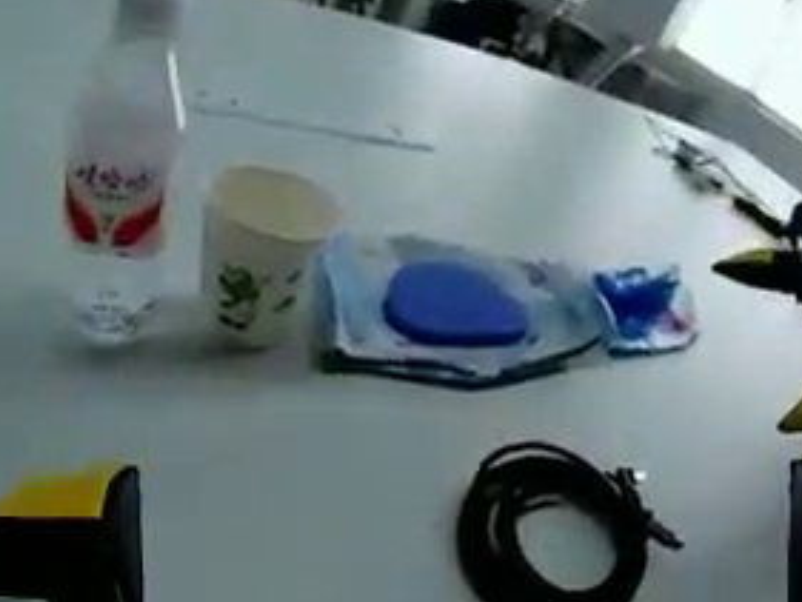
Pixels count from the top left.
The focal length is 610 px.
Question: How long is the paper cup physically?
[A] 4.3 cm [B] 2.1 cm [C] 8.9 cm
Answer: [C] 8.9 cm

Question: width of the paper cup?
[A] 9.5 cm [B] 3.1 cm [C] 5.4 cm
Answer: [C] 5.4 cm

Question: Of the plastic bottle and the paper cup, which has the smaller depth?
[A] the plastic bottle [B] the paper cup
Answer: [A] the plastic bottle

Question: Let me know the depth of the blue disc.
[A] 40.2 cm [B] 58.7 cm [C] 85.7 cm
Answer: [A] 40.2 cm

